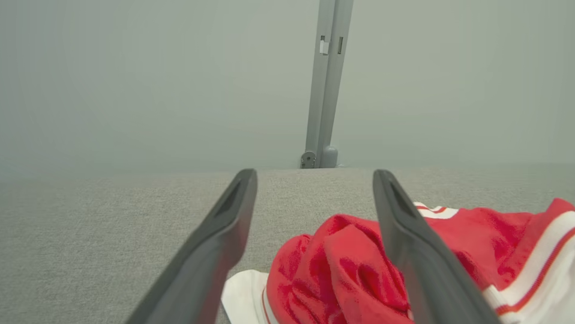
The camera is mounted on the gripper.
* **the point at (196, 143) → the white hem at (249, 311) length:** 505 millimetres
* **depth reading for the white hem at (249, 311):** 201 millimetres
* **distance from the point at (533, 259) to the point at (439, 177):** 267 millimetres
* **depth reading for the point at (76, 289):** 212 millimetres
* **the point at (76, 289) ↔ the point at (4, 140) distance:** 567 millimetres
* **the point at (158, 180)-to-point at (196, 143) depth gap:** 303 millimetres
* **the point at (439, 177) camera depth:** 400 millimetres
